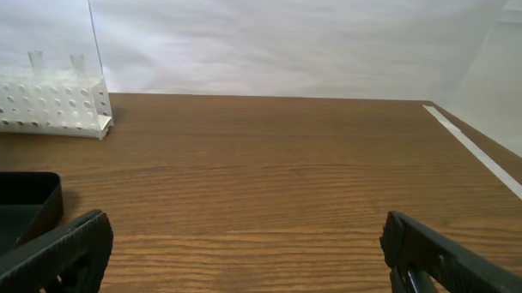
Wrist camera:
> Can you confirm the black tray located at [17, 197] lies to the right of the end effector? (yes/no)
no
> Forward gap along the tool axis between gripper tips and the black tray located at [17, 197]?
About 5.5 in, forward only.
